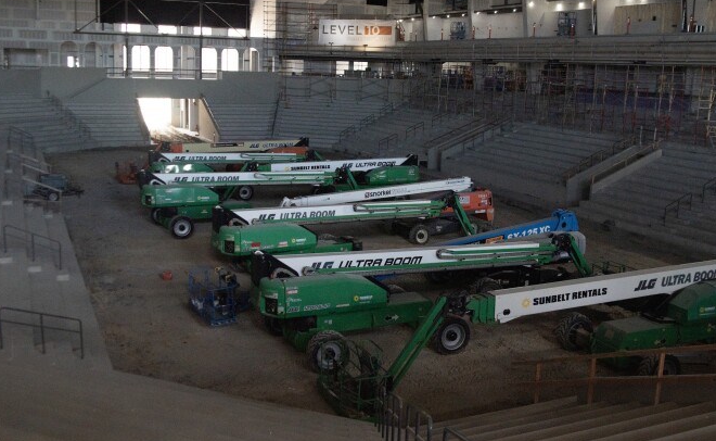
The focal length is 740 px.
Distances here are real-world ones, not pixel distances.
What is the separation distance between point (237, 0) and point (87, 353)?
40433 mm

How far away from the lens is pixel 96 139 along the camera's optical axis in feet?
128

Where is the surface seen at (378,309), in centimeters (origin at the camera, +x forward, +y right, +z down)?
(1286, 35, 152)

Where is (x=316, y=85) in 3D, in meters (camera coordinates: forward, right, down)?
(45.72, -2.56, -8.32)

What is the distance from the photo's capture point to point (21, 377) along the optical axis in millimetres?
8092

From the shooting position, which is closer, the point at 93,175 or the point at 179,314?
the point at 179,314

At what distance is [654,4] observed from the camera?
32.9 m

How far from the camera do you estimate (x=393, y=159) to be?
26767 millimetres

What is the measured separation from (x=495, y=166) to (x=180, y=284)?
17.0 m

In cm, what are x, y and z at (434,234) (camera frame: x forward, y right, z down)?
(2132, 220, 39)

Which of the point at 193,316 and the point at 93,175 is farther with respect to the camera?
the point at 93,175

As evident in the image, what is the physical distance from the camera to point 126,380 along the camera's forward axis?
33.5 ft

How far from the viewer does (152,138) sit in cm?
4048

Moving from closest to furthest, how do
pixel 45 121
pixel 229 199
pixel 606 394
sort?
pixel 606 394 → pixel 229 199 → pixel 45 121

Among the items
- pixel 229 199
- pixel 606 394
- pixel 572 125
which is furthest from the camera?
pixel 572 125

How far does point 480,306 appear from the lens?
11710mm

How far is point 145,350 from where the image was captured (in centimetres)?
1268

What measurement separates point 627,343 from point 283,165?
602 inches

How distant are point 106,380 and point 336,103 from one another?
116ft

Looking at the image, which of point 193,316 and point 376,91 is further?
point 376,91

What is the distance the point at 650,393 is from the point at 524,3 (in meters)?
33.7

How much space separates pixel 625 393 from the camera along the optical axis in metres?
9.44

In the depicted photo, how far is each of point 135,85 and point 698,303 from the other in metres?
36.6
